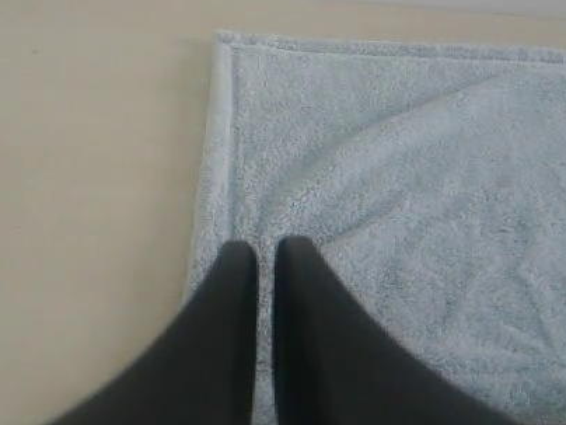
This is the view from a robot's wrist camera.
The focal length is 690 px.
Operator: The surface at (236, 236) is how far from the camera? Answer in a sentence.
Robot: The camera's distance to the surface at (236, 236) comes out to 40.9 cm.
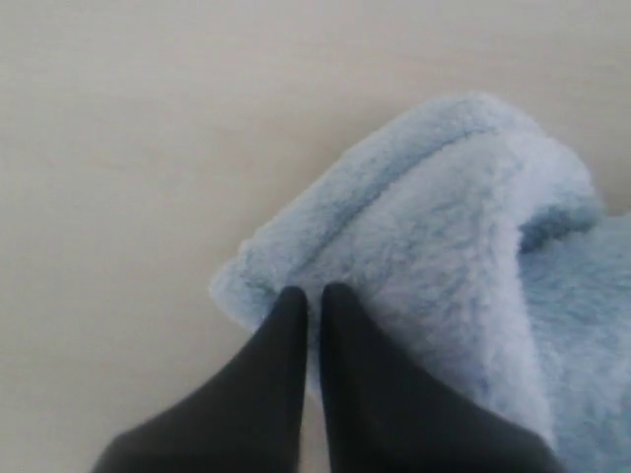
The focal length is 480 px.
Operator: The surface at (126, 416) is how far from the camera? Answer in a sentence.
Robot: The camera's distance to the surface at (126, 416) comes out to 15.4 cm.
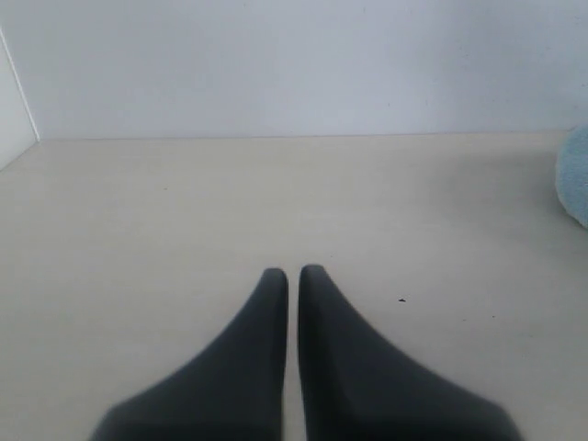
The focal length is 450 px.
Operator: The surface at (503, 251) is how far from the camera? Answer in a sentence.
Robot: The camera's distance to the surface at (503, 251) comes out to 44.6 cm.
